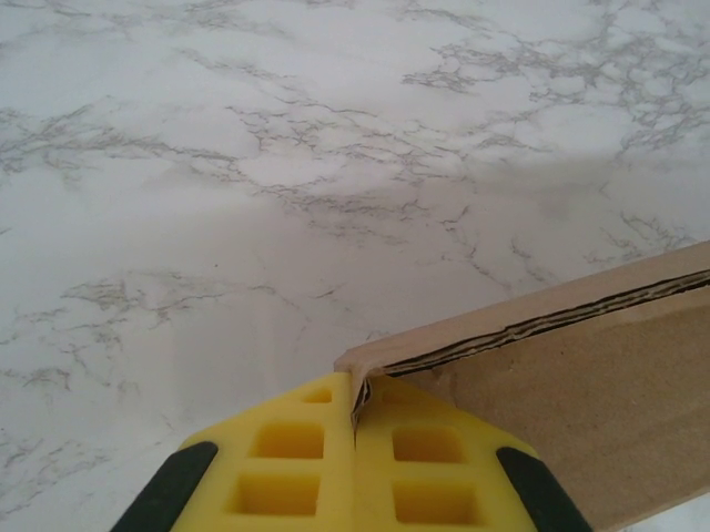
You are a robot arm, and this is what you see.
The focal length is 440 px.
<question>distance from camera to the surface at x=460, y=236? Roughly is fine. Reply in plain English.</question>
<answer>The distance from the camera to the surface at x=460, y=236 is 32 cm.</answer>
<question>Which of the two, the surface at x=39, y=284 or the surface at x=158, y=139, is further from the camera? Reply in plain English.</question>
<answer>Comparing the surface at x=158, y=139 and the surface at x=39, y=284, the more distant object is the surface at x=158, y=139.</answer>
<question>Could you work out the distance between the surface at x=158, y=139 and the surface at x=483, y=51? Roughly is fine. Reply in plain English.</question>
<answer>A string stretched from the surface at x=158, y=139 to the surface at x=483, y=51 would measure 31 cm.</answer>
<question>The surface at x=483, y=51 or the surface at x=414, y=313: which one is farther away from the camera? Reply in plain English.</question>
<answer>Of the surface at x=483, y=51 and the surface at x=414, y=313, the one farther from the camera is the surface at x=483, y=51.</answer>
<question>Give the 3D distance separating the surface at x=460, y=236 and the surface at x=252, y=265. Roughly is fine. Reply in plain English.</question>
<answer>The straight-line distance between the surface at x=460, y=236 and the surface at x=252, y=265 is 15 cm.</answer>
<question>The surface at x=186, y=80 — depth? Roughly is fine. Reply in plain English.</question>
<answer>From the viewpoint of this photo, the surface at x=186, y=80 is 36 cm away.</answer>
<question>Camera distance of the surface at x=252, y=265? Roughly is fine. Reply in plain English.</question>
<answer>The camera is separated from the surface at x=252, y=265 by 29 cm.</answer>
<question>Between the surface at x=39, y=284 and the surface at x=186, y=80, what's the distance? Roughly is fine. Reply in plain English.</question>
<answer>The distance of the surface at x=39, y=284 from the surface at x=186, y=80 is about 20 cm.</answer>
